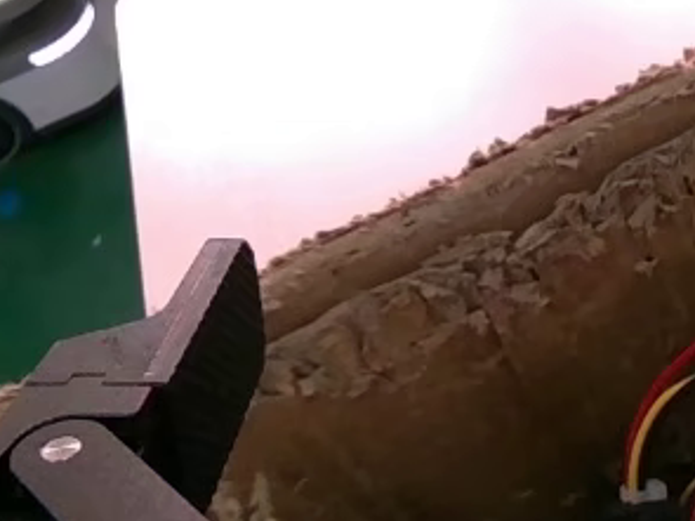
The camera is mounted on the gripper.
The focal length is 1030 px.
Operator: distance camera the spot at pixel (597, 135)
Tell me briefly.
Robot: The spot at pixel (597, 135) sits 19.3 centimetres from the camera.
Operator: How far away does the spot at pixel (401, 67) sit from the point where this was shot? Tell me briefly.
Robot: Measured from the camera, the spot at pixel (401, 67) is 70.4 centimetres away.
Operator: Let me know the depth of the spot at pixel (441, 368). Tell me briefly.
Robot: From the viewpoint of this photo, the spot at pixel (441, 368) is 21.1 centimetres away.
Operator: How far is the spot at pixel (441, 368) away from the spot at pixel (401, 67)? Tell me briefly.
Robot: From the spot at pixel (441, 368) to the spot at pixel (401, 67) it is 51.7 centimetres.
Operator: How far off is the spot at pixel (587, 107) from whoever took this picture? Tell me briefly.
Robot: The spot at pixel (587, 107) is at a depth of 19.5 centimetres.
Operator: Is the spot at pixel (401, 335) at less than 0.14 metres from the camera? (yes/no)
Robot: No
